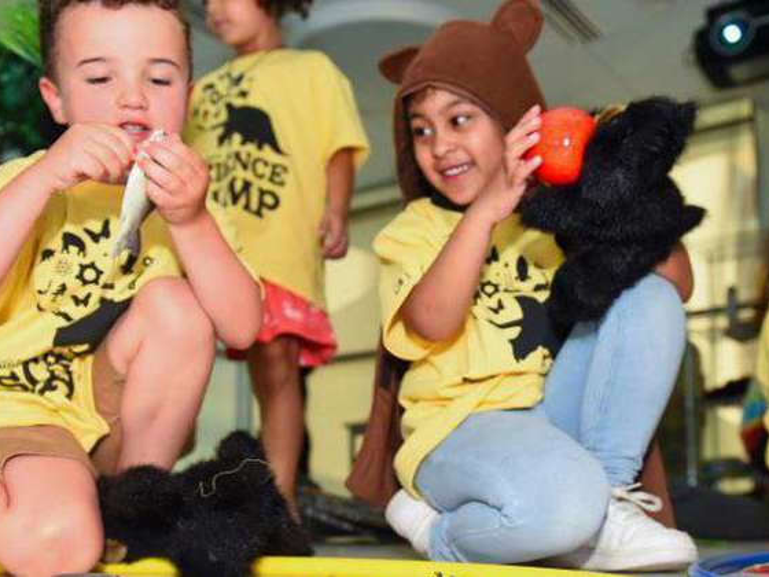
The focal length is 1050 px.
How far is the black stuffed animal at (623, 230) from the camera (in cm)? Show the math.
Opposite edges: (691, 102), (556, 331)
Real span: about 33.4 cm
Span in pixels = sqrt((691 - 556)^2 + (331 - 102)^2) = 266 px
Distance from the camera = focal length * real span / span in pixels = 1050 * 33.4 / 266 = 131.8 cm
